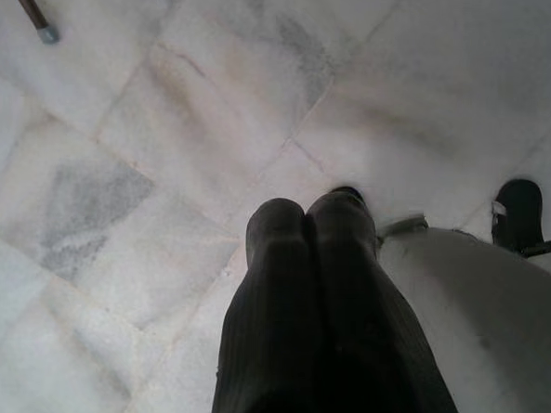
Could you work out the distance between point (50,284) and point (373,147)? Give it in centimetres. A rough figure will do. 62 centimetres
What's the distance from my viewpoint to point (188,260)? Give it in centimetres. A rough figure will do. 66 centimetres
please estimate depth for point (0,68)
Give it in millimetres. 648 millimetres
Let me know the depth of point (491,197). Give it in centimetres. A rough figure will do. 60 centimetres
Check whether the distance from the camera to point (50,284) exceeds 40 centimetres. yes
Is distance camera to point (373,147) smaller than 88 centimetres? yes
